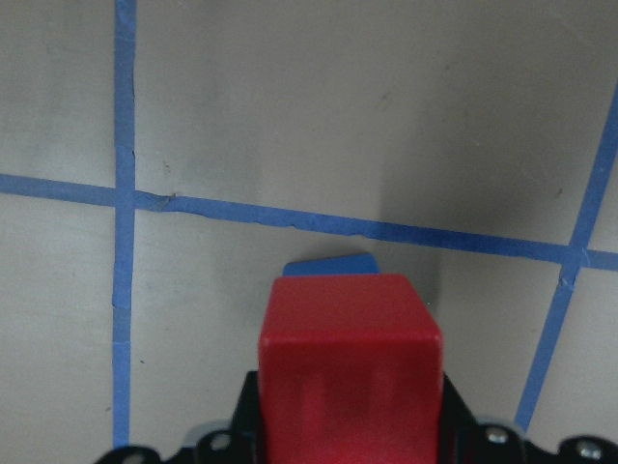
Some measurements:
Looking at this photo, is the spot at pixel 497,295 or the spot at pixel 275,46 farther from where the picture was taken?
The spot at pixel 497,295 sits farther back.
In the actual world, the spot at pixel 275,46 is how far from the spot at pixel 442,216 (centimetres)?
approx 11.7 cm
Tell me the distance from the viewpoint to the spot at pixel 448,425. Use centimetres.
12.4 cm.
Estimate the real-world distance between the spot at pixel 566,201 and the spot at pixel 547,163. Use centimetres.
roughly 2.3 cm
